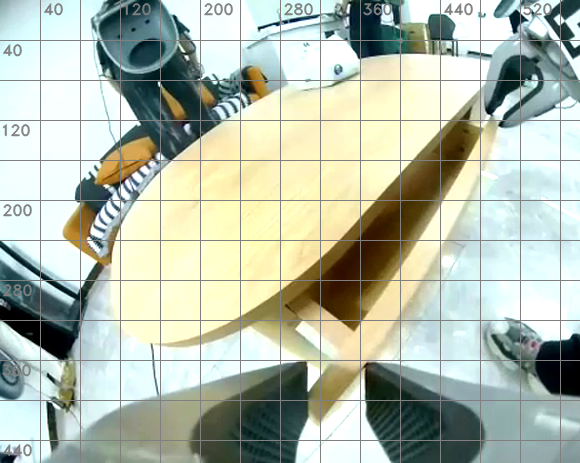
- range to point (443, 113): 16.6 centimeters
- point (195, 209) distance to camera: 21.5 centimeters
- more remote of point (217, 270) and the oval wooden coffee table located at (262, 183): The oval wooden coffee table located at (262, 183)
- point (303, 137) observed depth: 22.5 centimeters
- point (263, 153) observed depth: 23.5 centimeters
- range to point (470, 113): 20.5 centimeters
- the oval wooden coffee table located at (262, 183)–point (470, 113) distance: 31.3 centimeters
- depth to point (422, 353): 34.9 centimeters
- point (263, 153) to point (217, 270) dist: 15.3 centimeters
